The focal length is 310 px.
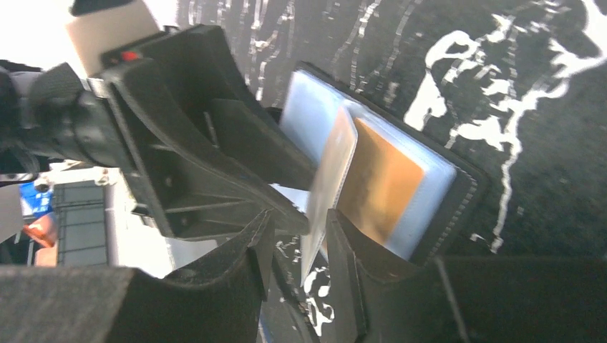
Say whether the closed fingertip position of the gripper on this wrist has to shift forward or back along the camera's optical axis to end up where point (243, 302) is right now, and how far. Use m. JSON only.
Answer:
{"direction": "back", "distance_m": 0.083}

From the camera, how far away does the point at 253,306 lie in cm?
7.8

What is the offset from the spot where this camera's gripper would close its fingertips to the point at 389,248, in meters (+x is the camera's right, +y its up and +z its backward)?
(0.044, -0.017, -0.004)

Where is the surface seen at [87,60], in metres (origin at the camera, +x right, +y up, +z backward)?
(-0.101, 0.053, -0.143)

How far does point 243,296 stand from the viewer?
0.066 meters

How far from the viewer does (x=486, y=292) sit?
0.032 metres

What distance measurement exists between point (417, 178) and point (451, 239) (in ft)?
0.101

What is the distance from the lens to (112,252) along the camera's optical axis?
228.9 cm

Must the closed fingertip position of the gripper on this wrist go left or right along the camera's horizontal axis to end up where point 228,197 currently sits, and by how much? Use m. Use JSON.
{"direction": "left", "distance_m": 0.040}

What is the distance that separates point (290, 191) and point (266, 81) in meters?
0.109

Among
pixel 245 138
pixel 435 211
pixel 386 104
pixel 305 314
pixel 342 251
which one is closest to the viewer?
pixel 342 251

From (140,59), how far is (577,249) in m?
0.181

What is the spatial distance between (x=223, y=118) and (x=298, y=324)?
0.188m

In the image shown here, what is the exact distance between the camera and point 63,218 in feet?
7.428

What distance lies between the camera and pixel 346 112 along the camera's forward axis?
0.560 ft

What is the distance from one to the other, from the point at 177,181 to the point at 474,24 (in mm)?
160

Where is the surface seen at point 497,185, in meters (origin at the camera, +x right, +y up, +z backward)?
(0.074, -0.004, -0.119)

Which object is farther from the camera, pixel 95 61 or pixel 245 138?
pixel 245 138

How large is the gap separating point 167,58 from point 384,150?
12.3 cm

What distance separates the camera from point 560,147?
0.332ft

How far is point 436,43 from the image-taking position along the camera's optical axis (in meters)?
0.136

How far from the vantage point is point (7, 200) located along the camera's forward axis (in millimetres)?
850

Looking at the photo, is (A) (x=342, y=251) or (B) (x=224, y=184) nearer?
(A) (x=342, y=251)

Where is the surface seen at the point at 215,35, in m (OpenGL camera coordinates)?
(-0.052, 0.082, -0.181)

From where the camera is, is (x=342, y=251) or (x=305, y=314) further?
(x=305, y=314)

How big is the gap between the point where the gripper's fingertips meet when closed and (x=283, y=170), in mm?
62

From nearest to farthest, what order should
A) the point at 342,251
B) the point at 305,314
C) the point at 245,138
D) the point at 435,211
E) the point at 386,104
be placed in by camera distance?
the point at 342,251
the point at 435,211
the point at 386,104
the point at 245,138
the point at 305,314
